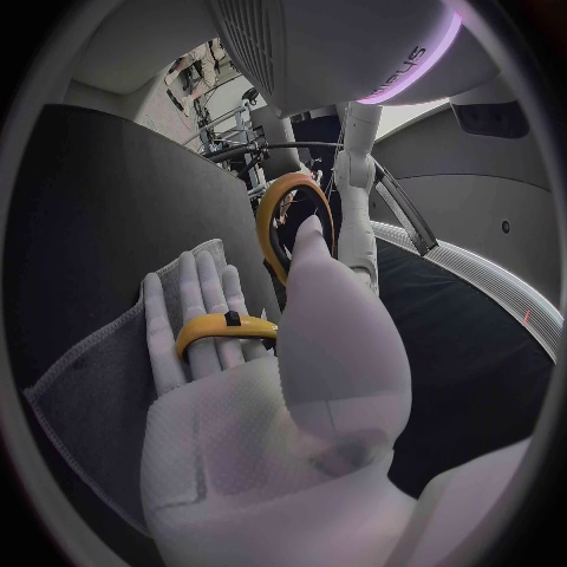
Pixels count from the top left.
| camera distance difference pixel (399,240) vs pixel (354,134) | 1.498 m |
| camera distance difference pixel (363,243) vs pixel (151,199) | 0.222 m |
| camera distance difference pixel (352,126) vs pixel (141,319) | 0.216 m |
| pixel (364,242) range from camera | 0.358 m |
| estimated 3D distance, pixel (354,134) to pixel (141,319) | 0.519 m |
